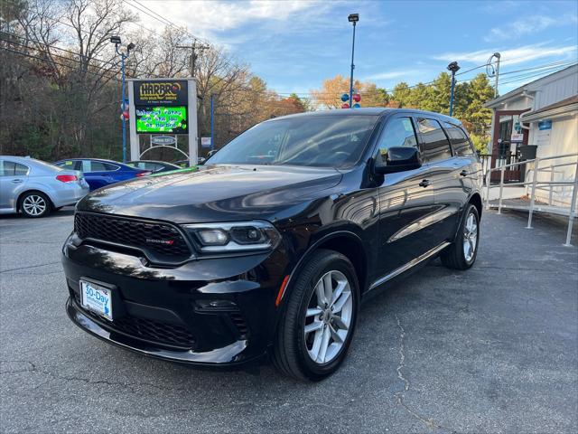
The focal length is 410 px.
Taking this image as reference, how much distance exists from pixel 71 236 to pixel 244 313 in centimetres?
145

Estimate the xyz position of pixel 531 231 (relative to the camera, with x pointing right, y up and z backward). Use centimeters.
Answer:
(469, -27, -791)

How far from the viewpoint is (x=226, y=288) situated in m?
1.98

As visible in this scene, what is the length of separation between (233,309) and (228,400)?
2.37 feet

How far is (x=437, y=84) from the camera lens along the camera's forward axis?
216ft

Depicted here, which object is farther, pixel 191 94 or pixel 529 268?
pixel 191 94

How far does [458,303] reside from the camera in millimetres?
3984

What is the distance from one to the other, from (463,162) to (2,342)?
473cm

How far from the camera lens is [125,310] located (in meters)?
2.19

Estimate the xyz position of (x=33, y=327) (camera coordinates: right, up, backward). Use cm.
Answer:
(-206, -89, -331)

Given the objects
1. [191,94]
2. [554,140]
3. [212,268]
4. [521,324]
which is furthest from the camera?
[191,94]

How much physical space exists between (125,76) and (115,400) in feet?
122

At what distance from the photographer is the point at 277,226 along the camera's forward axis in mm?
2143

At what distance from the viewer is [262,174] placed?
2775 millimetres

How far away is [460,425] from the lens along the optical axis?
7.17 feet

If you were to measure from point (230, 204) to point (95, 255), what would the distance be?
2.81 feet

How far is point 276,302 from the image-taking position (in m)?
2.12

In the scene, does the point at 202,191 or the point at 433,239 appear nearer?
the point at 202,191

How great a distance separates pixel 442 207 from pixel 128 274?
10.2 feet

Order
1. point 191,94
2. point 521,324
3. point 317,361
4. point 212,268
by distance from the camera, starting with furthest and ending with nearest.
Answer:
1. point 191,94
2. point 521,324
3. point 317,361
4. point 212,268

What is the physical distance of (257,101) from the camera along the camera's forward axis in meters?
49.9

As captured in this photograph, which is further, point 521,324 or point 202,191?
point 521,324

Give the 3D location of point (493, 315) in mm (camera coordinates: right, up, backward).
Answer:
(1860, -891, -3723)
